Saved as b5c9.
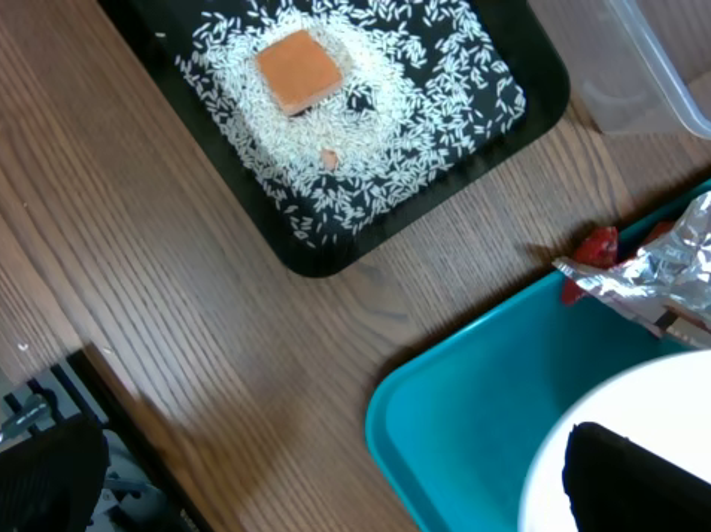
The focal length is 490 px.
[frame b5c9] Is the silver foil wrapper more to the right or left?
right
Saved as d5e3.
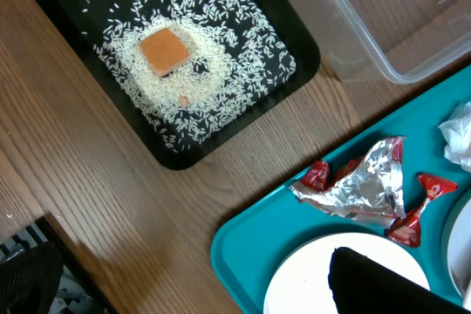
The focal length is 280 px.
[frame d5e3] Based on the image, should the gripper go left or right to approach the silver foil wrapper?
right
